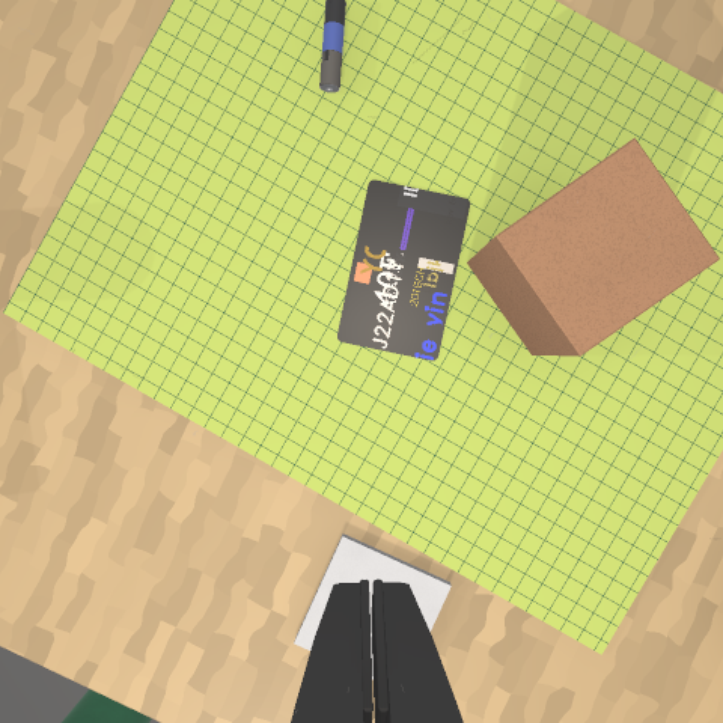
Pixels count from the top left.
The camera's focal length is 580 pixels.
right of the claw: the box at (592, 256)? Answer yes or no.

Yes.

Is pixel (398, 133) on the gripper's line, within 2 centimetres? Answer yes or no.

No.

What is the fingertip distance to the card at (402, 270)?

20.1 centimetres in a straight line.

